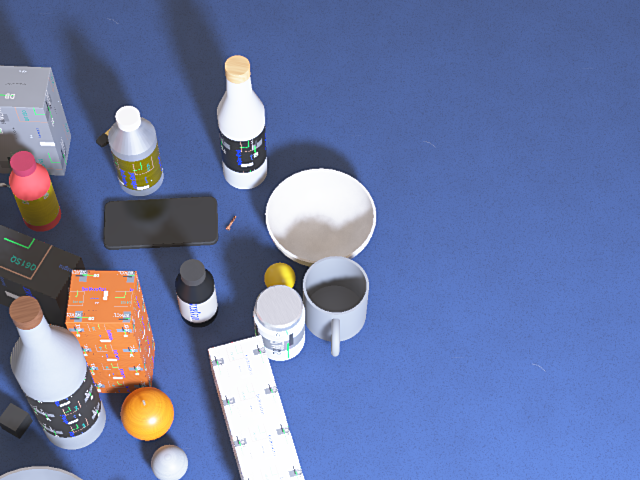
**Quick one: depth of the bottle at pixel [135, 153]? Round it.**
roughly 1.5 meters

**Tell me how far into the scene the jar at pixel [280, 322] sits, measured from the camera. Round it.**
roughly 1.4 meters

**Roughly how far is the surface at [285, 474] from the surface at [103, 280] in the actual scene? Round it.**
roughly 0.3 meters

**how far away is the surface at [285, 474] from the camera in this shot
Round it.**
roughly 1.4 meters

**From the camera, how far is the surface at [103, 280]? Round it.**
roughly 1.3 meters

